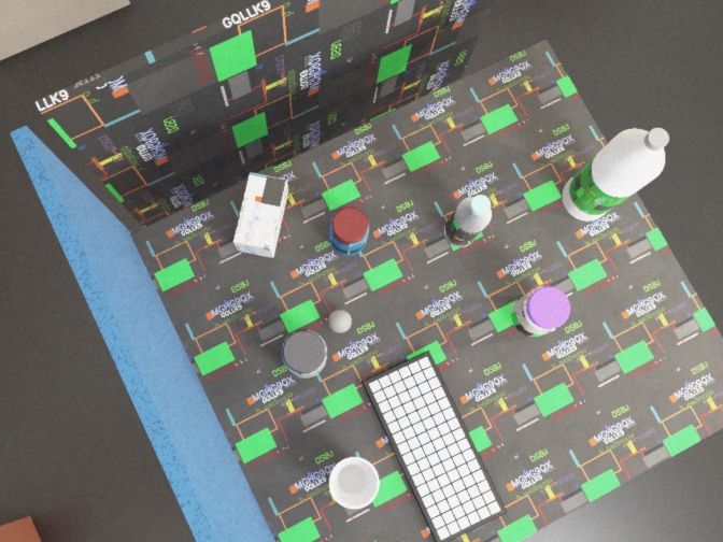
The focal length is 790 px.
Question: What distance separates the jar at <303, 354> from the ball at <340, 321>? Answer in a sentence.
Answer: The actual distance between the jar at <303, 354> and the ball at <340, 321> is close to 0.11m.

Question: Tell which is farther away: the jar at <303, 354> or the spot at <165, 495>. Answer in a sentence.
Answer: Between the jar at <303, 354> and the spot at <165, 495>, the greater distance from the camera belongs to the spot at <165, 495>.

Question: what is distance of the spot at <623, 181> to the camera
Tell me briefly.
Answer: From the lens, the spot at <623, 181> is about 1.22m away.

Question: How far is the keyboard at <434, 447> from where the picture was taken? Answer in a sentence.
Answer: Along the camera's viewing axis, the keyboard at <434, 447> is 1.34m out.

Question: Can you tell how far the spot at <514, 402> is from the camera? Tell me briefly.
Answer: From the lens, the spot at <514, 402> is about 1.37m away.

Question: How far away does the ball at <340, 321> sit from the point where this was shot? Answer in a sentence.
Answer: Looking through the camera, the ball at <340, 321> is about 1.34m away.

